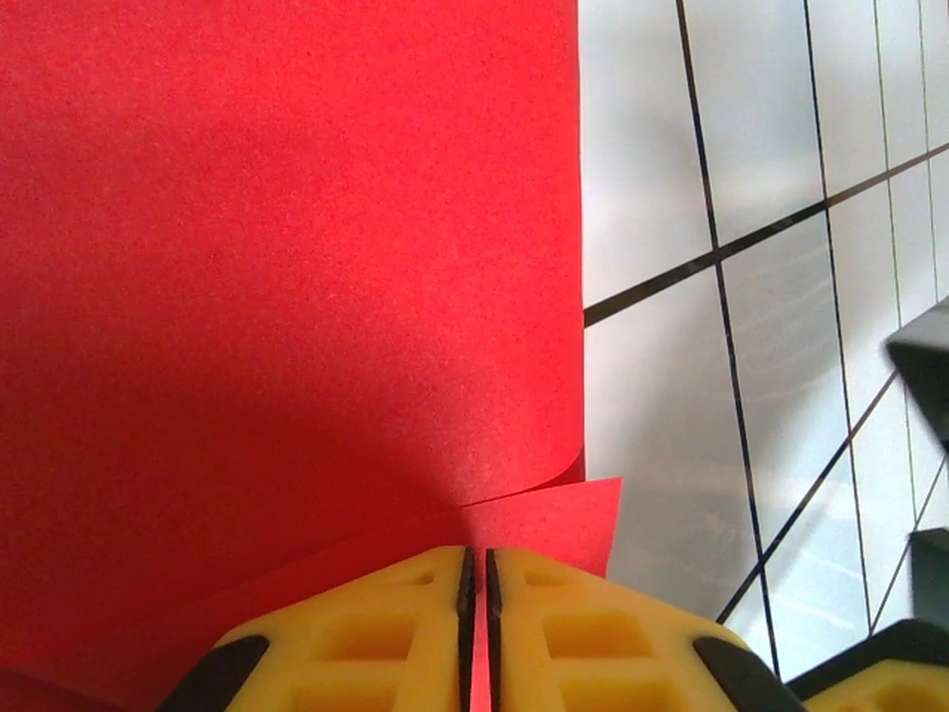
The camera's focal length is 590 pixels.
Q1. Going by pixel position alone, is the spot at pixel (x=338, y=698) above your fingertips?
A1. no

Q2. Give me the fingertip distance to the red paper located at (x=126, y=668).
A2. 49 mm

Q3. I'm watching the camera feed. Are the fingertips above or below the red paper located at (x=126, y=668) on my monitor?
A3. above

